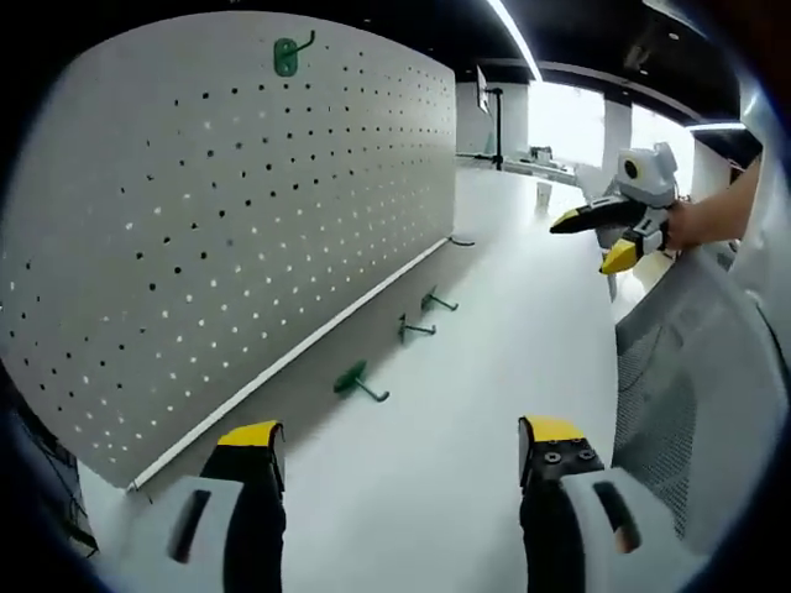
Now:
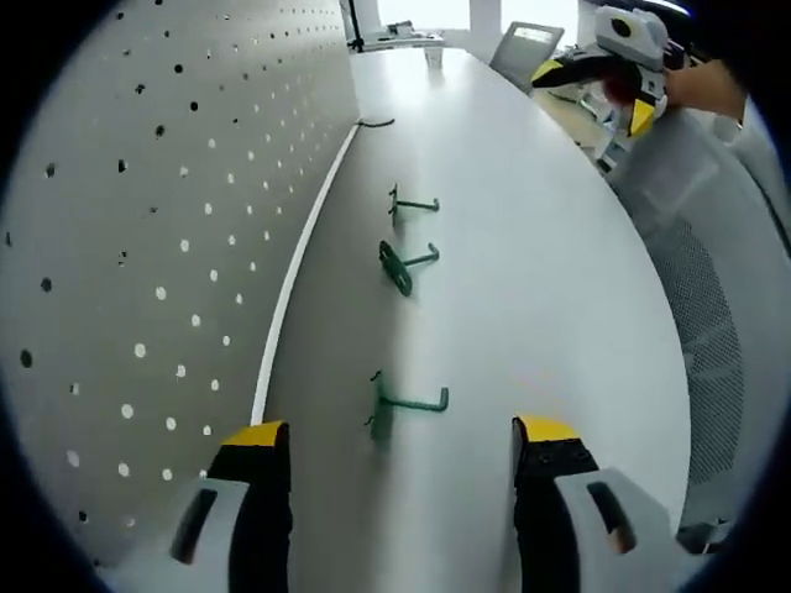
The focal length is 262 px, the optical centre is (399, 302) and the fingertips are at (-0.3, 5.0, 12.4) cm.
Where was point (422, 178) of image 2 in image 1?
[461, 287]
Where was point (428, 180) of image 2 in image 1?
[465, 290]
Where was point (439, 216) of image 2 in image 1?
[455, 314]
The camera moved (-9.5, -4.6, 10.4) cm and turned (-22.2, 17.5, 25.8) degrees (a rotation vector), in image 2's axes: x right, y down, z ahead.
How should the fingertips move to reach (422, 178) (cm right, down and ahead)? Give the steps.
Same point in image 1: (461, 287)
Lens distortion: small
Corrected for the turn = (461, 287) rotated by (22.2, -17.5, -25.8) degrees = (345, 171)
Parallax in x = 345 - 422 = -77 px
Pixels from centre = 345 - 399 = -54 px
Depth = (focal length * move right - pixels from centre * move ahead) / parallax = (262 * (-9.5) - (-54) * 10.4) / (-77) = (-2489 - (-561.6)) / (-77) = -1927.4 / (-77) = 25.0 cm
Right of the camera: about 2.4 cm
Down from the camera: about -12.8 cm
From the fingertips = (right, down, depth) - fingertips = (2.4, -12.8, 25.0) - (-0.3, 5.0, 12.4) = (2.7, -17.8, 12.6) cm
Between the fingers? no
